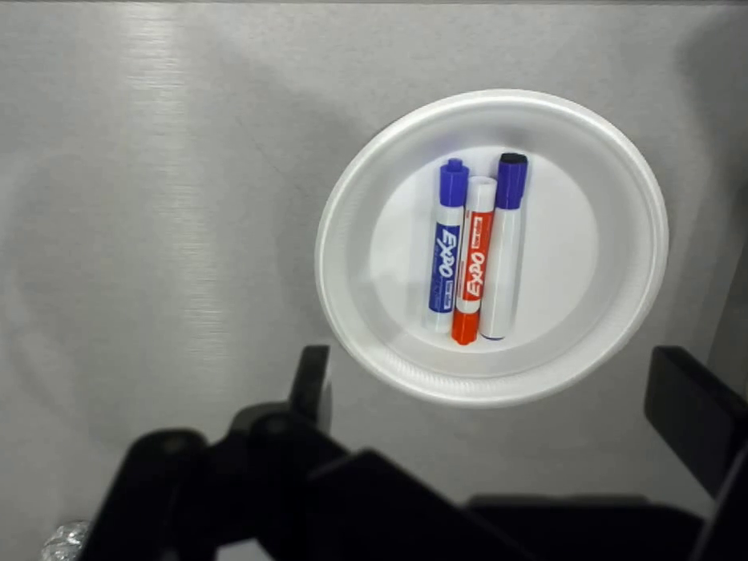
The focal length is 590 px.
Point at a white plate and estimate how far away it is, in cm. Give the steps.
Position in the image: (562, 257)
Opposite edges: (314, 248), (667, 248)
Apparent span = 667 - 314 = 353 px
Physical span ≈ 22.3 cm
Distance from the camera = focal length × physical span / apparent span = 590 × 22.3 / 353 = 37.3 cm
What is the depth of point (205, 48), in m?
0.347
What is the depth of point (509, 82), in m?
0.352
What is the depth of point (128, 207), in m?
0.394
